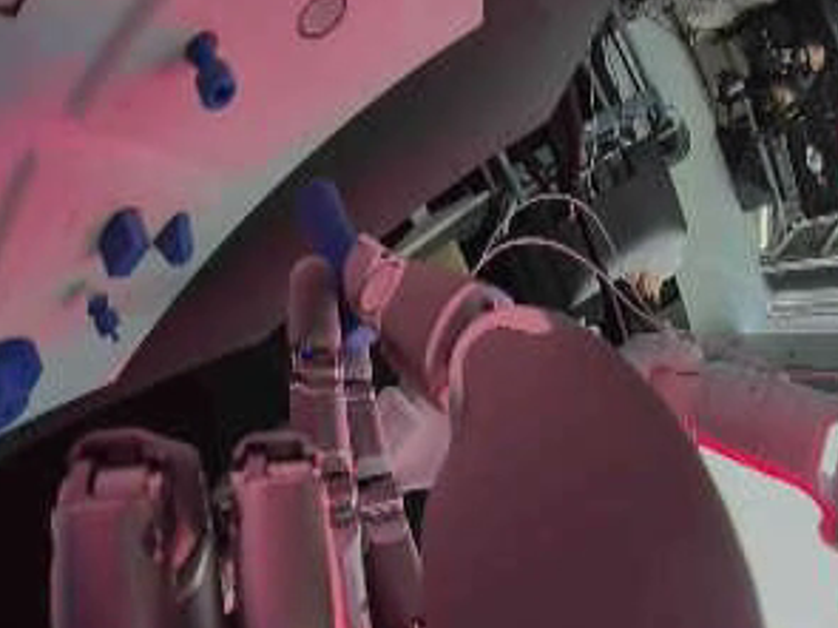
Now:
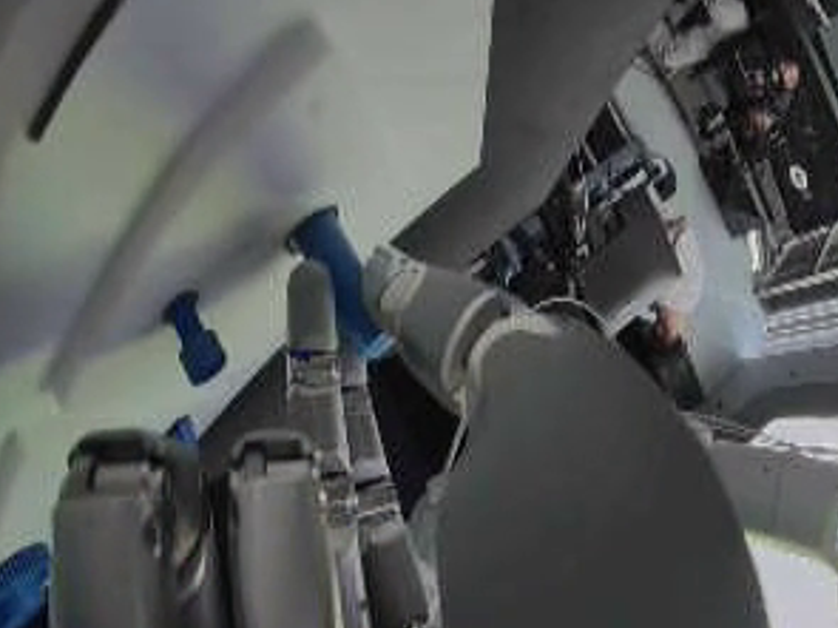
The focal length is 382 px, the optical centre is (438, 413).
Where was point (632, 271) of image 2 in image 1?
[636, 219]
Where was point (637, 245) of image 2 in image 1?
[644, 194]
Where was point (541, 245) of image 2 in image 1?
[546, 172]
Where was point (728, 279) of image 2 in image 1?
[736, 253]
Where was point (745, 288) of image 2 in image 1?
[752, 263]
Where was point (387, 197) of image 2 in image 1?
[392, 19]
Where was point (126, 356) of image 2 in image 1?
[143, 90]
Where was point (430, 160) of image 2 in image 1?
out of view
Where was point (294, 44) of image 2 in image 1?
out of view
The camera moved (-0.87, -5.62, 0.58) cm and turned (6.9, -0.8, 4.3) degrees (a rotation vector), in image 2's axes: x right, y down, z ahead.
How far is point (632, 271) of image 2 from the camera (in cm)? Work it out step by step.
In image 1: (636, 219)
Lens distortion: too large to triangulate
Depth by eye ≈ 135.0 cm
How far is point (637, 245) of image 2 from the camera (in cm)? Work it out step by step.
In image 1: (644, 194)
Lens distortion: too large to triangulate
Depth by eye ≈ 133.7 cm
